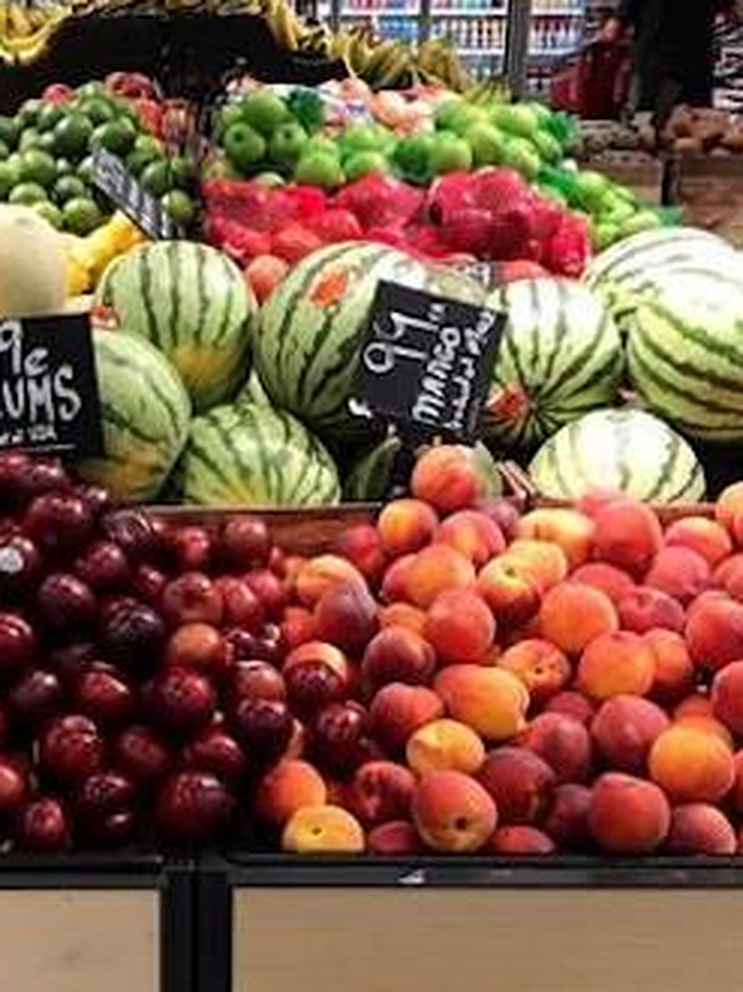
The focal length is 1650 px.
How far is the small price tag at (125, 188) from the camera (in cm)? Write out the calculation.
Edge pixels: (89, 157), (175, 238)
Real size ≈ 18.1 cm
Apparent size = sqrt((175 - 89)^2 + (238 - 157)^2) = 118 px
Distance from the camera = focal length * real size / apparent size = 1650 * 18.1 / 118 = 253.1 cm
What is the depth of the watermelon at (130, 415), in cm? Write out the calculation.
Edge pixels: (138, 335), (120, 500)
Real size ≈ 19.2 cm
Apparent size = sqrt((138 - 120)^2 + (500 - 335)^2) = 166 px
Distance from the camera = focal length * real size / apparent size = 1650 * 19.2 / 166 = 190.8 cm
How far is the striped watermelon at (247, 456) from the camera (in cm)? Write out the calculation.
Edge pixels: (174, 478), (340, 478)
Real size ≈ 20.0 cm
Apparent size = 340 - 174 = 166 px
Distance from the camera = focal length * real size / apparent size = 1650 * 20.0 / 166 = 198.8 cm
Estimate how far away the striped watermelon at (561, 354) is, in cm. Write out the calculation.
Edge pixels: (528, 276), (528, 453)
Real size ≈ 22.7 cm
Apparent size = 453 - 276 = 177 px
Distance from the camera = focal length * real size / apparent size = 1650 * 22.7 / 177 = 211.6 cm
